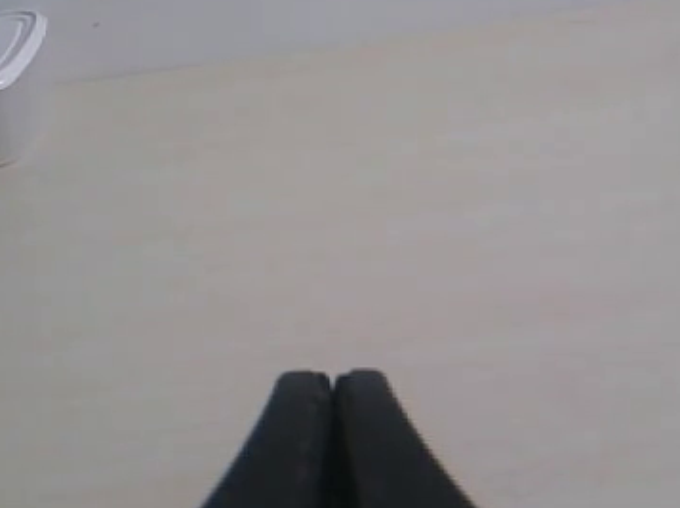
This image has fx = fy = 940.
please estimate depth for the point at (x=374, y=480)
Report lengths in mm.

91

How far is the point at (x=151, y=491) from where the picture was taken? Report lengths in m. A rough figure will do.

0.37

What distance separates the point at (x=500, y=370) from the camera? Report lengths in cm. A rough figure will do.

40

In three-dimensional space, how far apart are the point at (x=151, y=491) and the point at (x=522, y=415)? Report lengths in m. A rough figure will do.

0.15

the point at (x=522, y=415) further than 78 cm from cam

No

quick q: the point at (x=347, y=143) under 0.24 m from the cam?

No

